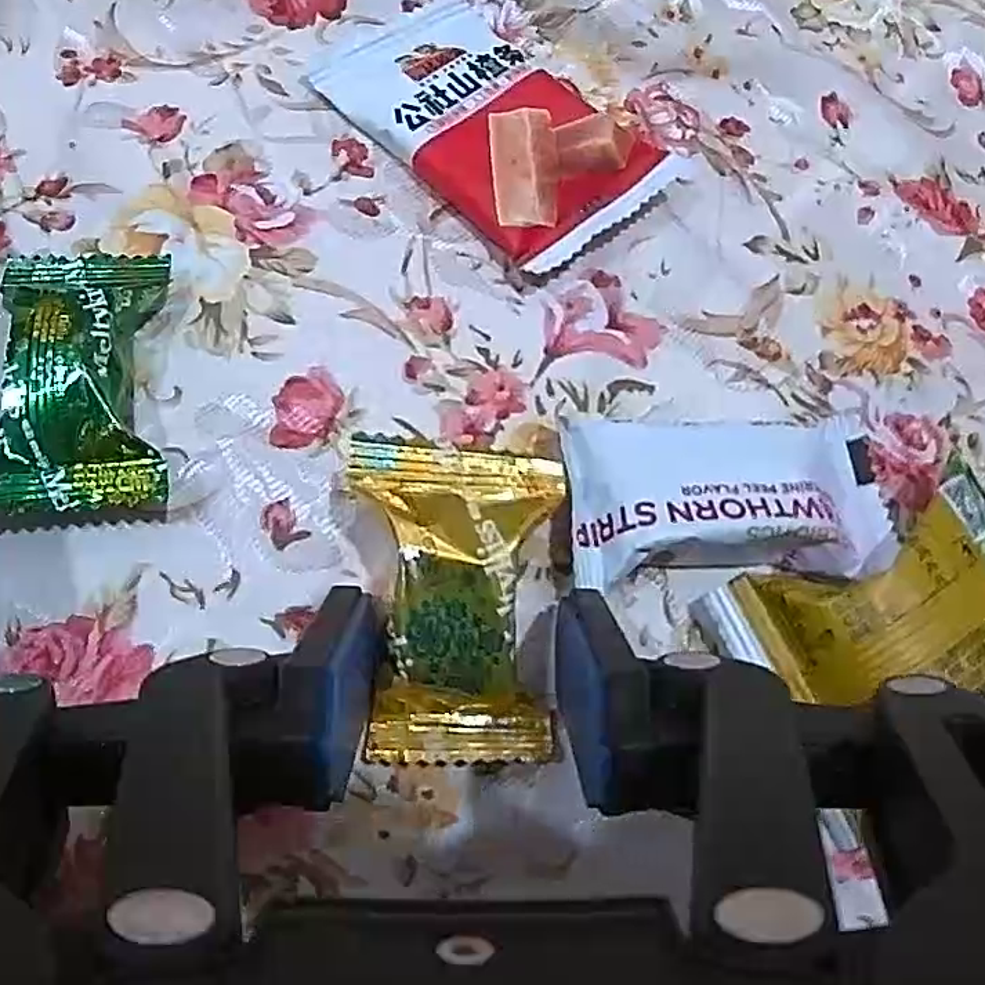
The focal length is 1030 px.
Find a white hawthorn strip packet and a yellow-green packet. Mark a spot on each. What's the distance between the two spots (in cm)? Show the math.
White hawthorn strip packet: at (723, 510), depth ≈ 17.3 cm
Yellow-green packet: at (888, 634), depth ≈ 15.6 cm
Offset in the image plane ≈ 3.2 cm
Depth offset = 17.3 - 15.6 = 1.7 cm
Straight-line distance = sqrt(offset in the image plane^2 + depth offset^2) = sqrt(3.2^2 + 1.7^2) = 3.6 cm
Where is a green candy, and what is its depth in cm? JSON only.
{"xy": [73, 393], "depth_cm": 16.6}
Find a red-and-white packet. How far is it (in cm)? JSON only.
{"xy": [515, 137], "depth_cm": 22.0}
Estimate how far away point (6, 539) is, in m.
0.164
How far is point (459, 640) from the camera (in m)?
0.151
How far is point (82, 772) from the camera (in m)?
0.086
